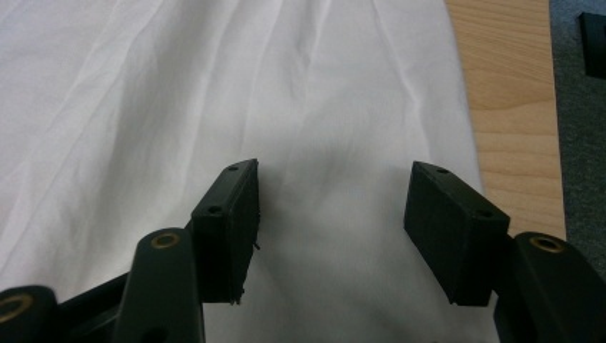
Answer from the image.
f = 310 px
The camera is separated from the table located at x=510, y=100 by 138mm.
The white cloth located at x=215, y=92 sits 142mm from the camera.
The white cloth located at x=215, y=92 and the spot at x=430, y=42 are 106mm apart.
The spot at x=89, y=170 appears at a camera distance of 120mm.
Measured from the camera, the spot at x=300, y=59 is 147mm away.
